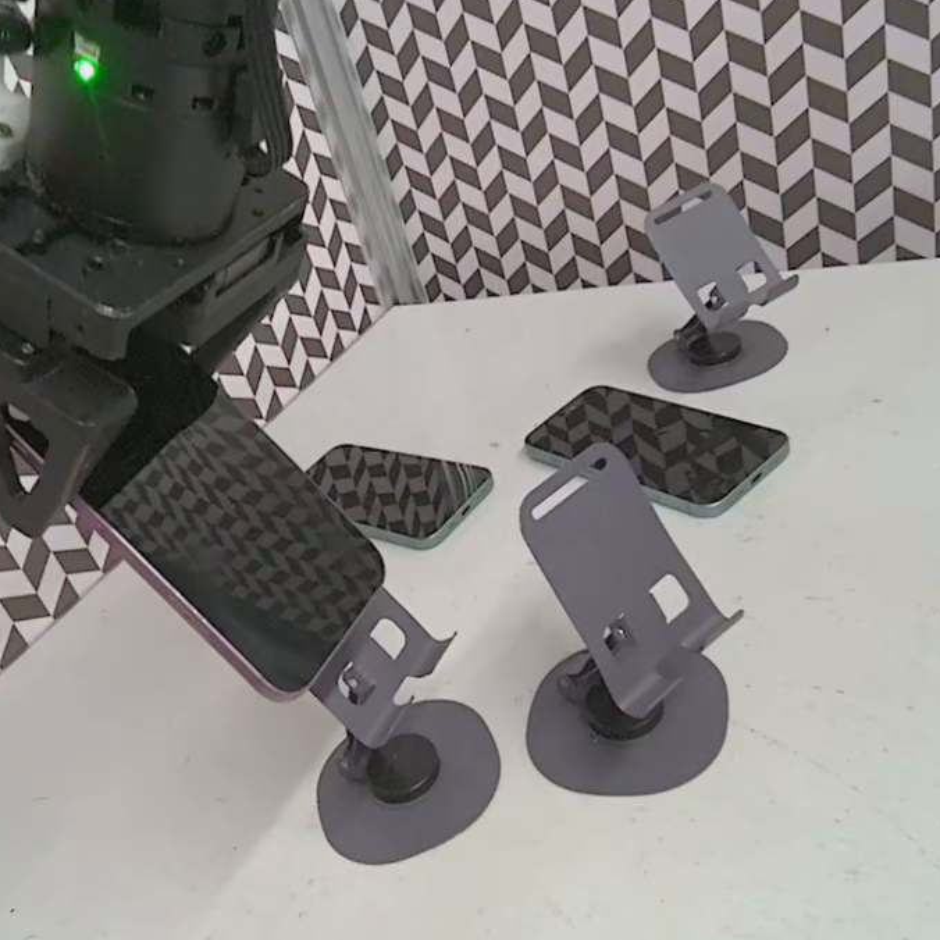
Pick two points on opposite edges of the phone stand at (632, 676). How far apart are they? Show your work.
Physical size ≈ 12.4 cm
Edges: (625, 460), (636, 795)
Size in the image = √((636 - 625)² + (795 - 460)²) = 335 px
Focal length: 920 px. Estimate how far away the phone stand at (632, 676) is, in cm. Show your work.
Depth = focal length × physical size / size in the image = 920 × 12.4 / 335 = 34.1 cm
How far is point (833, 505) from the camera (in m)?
0.46
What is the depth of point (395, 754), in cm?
41.7
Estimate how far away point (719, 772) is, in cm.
36.1
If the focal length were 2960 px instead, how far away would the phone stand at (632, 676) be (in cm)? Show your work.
Depth = focal length × physical size / size in the image = 2960 × 12.4 / 335 = 109.6 cm
